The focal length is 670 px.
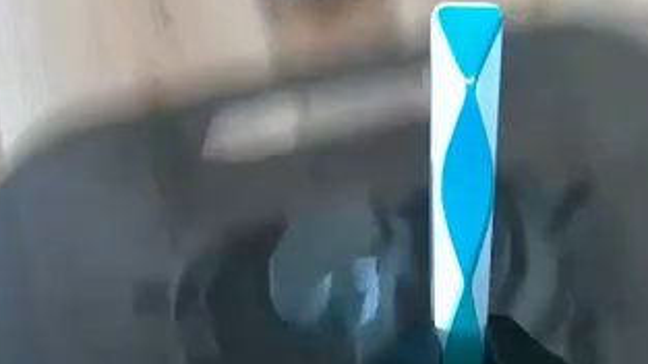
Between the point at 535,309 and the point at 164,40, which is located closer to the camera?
the point at 535,309

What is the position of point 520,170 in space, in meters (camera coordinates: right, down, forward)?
(0.059, -0.003, 0.196)

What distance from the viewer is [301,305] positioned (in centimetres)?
19.5

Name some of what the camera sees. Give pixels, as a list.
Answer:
- teal-and-white patterned spoon handle (462, 271)

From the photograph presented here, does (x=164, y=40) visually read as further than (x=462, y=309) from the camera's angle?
Yes

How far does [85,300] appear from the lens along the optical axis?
0.668 ft

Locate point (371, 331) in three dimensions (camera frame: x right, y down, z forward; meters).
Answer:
(0.014, 0.043, 0.191)

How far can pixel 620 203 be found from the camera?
19.1cm

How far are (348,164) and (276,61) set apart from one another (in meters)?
0.04

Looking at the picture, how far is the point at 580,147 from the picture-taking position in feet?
0.64

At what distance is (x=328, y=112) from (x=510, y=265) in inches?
2.82

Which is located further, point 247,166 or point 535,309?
point 247,166

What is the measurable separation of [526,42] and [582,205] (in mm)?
54

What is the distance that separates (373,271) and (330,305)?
0.052 ft

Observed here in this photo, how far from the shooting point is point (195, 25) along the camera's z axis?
0.719 feet

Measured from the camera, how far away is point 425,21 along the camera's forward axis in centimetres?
21.1

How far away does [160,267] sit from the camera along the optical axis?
0.666ft

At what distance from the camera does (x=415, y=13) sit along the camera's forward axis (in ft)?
0.69
